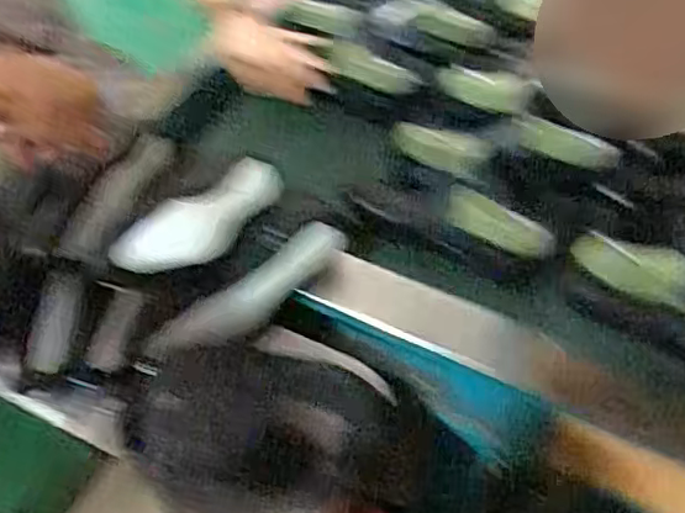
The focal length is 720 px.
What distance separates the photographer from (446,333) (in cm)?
89.7

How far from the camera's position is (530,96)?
3.317 feet

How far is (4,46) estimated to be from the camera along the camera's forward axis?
1075mm

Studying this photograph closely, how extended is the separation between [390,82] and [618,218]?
1.255 feet

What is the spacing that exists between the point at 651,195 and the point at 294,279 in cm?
49.1

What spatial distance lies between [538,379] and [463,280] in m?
0.15

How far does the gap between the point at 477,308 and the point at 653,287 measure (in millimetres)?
202

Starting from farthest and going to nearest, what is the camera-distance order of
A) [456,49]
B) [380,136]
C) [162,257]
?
[456,49]
[380,136]
[162,257]

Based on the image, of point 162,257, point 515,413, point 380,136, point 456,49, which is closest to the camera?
point 162,257

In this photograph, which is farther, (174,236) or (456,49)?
(456,49)

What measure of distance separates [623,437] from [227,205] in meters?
0.50

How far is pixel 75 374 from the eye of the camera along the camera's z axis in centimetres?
73.9

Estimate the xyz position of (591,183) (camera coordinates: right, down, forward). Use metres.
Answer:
(0.342, -0.101, 0.976)

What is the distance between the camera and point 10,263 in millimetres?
741

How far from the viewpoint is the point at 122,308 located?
707mm

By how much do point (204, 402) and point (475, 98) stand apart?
0.60 m

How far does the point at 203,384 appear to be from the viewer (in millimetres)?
739

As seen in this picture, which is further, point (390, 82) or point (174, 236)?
point (390, 82)

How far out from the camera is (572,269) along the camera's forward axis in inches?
33.26

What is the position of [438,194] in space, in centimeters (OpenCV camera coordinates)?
(12.3, -7.9, 91.2)

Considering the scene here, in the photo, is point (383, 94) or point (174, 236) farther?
point (383, 94)

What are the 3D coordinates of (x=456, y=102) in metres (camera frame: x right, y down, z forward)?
(0.169, -0.229, 1.063)

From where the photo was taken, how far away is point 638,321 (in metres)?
0.82
